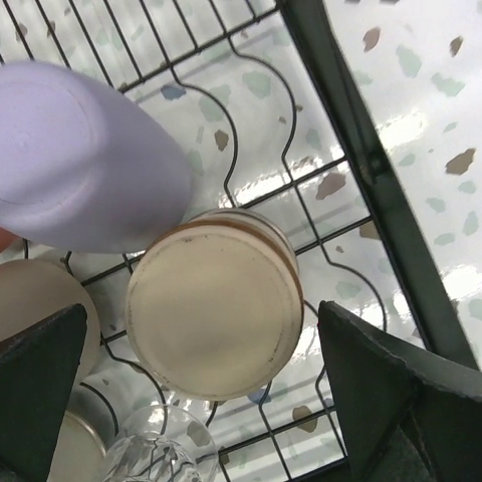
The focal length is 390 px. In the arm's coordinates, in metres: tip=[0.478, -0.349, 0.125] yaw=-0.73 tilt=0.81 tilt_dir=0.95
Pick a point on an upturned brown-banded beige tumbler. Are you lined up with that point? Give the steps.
Upturned brown-banded beige tumbler: at (215, 309)
Going straight down, the gripper lands at: (202, 308)
Error right in the image ≈ 0.006 m
Error up in the image ≈ 0.003 m
Image right, in the arm's axes = (cos(yaw), sin(yaw)) = (cos(-0.73), sin(-0.73)) = (0.745, -0.667)
Image up, in the arm's axes = (-sin(yaw), cos(yaw)) = (0.667, 0.745)
Move = error right × image right + error up × image up = 0.006 × (0.745, -0.667) + 0.003 × (0.667, 0.745) = (0.006, -0.002) m
Goal = tip + move = (0.478, -0.349) + (0.006, -0.002) = (0.484, -0.351) m
Length of the move = √(0.006² + (-0.002)²) = 0.006 m
Lined up (within 0.02 m)? 0.006 < 0.02, so yes
